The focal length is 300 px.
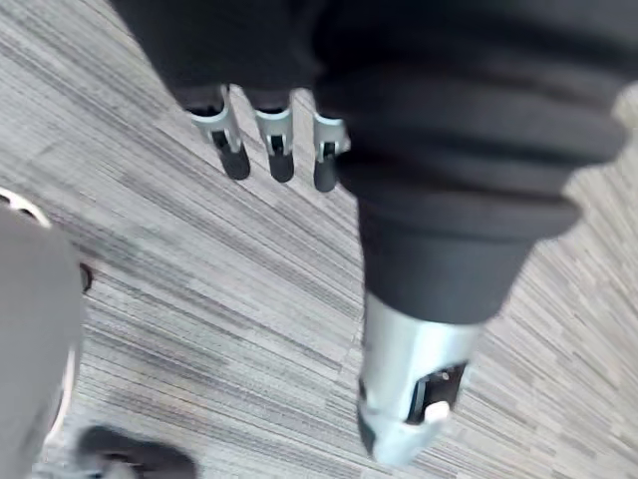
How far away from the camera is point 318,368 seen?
595 mm

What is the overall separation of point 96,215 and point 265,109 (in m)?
0.462

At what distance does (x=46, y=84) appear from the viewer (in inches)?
17.18

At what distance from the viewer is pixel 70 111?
447mm

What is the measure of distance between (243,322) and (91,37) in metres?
0.510

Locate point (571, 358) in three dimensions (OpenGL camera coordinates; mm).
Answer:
(822, -370, -1012)

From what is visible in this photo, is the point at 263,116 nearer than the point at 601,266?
Yes

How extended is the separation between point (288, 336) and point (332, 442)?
0.237 meters

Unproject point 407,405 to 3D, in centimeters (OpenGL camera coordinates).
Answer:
(2.0, -3.9, -7.4)

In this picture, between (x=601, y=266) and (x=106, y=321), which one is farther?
(x=601, y=266)

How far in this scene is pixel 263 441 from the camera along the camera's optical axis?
1.793 ft

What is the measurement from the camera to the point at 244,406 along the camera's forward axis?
536 millimetres

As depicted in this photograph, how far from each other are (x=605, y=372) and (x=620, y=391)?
15.6 centimetres

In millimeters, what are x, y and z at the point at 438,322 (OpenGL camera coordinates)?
(23, -15, -62)

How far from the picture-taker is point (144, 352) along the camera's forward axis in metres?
0.481

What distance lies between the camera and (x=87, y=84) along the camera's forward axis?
1.496ft

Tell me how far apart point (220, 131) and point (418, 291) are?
0.379ft

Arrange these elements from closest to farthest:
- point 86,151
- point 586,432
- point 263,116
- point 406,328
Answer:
point 406,328 → point 263,116 → point 86,151 → point 586,432

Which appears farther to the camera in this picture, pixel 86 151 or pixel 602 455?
pixel 602 455

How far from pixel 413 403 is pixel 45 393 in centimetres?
19.3

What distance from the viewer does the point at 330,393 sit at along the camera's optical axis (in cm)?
60.4

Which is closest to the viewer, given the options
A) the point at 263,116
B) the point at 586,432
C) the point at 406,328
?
the point at 406,328

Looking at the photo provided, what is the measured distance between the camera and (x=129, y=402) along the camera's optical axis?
0.469 meters
